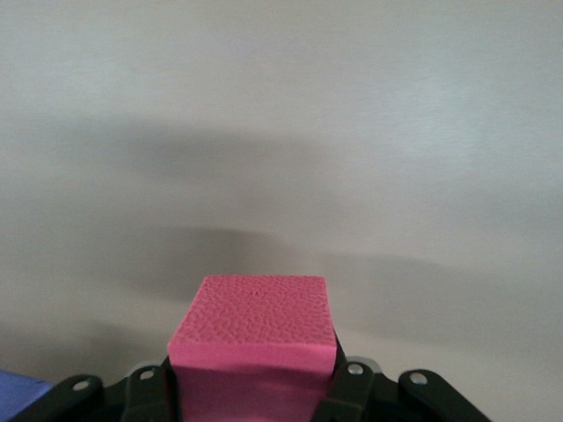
In the comparison between the red block at pixel (253, 331) and the surface at (151, 129), the closer to the camera is the red block at pixel (253, 331).
The camera is separated from the surface at (56, 80) by 25.8 cm.
From the camera's viewpoint, the farther of the surface at (288, 387) and the surface at (221, 110) is the surface at (221, 110).
